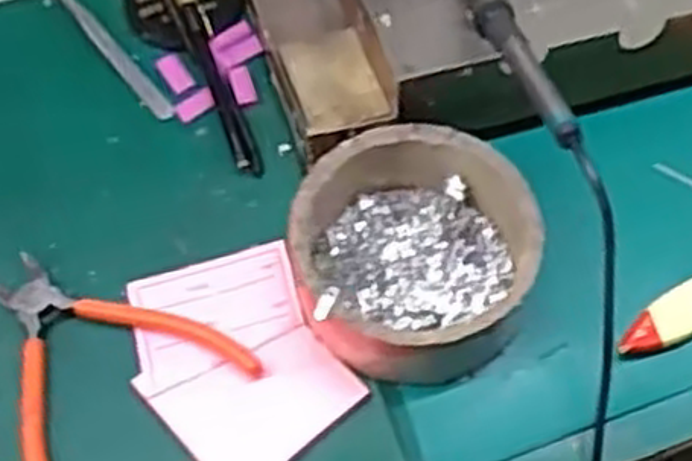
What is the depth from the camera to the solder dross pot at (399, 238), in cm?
55.1
